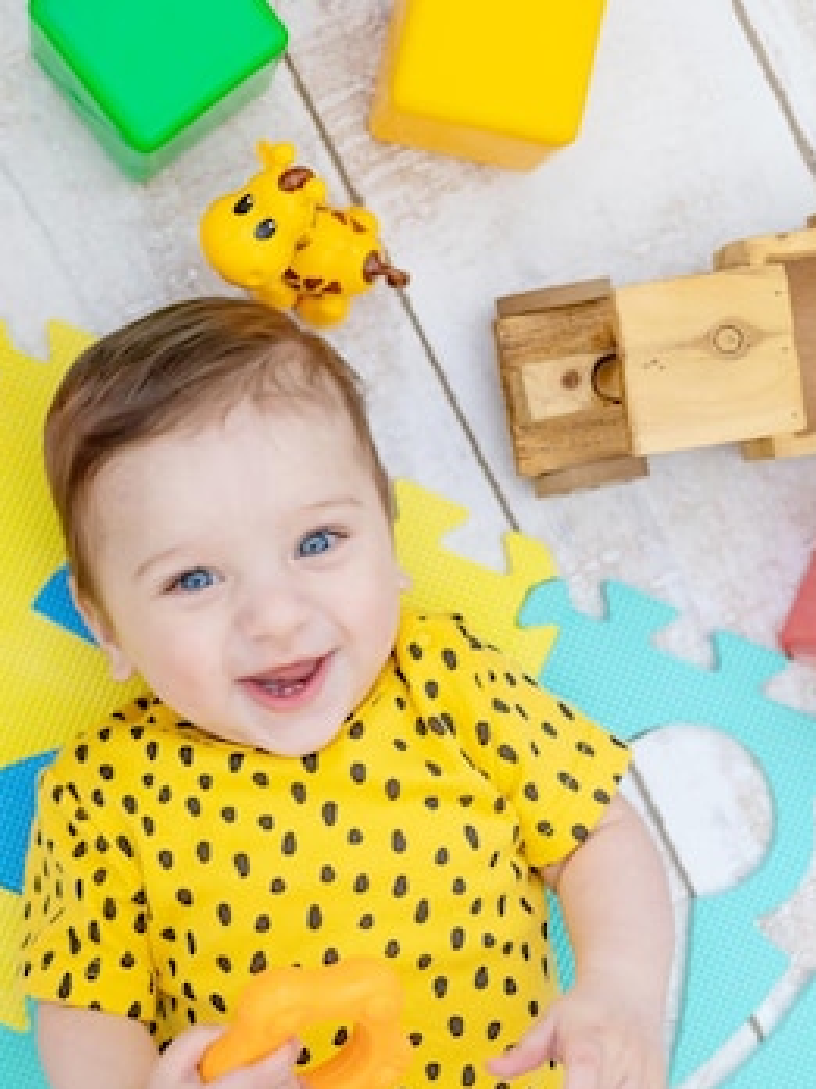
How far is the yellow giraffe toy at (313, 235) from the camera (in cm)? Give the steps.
Edge pixels: (255, 148), (409, 279)
Actual size ~ 11.7 cm
Size in pixels = sqrt((409 - 255)**2 + (279 - 148)**2) = 202 px
Focal length ~ 1560 px
Distance from the camera = focal length * actual size / size in pixels = 1560 * 11.7 / 202 = 90.4 cm
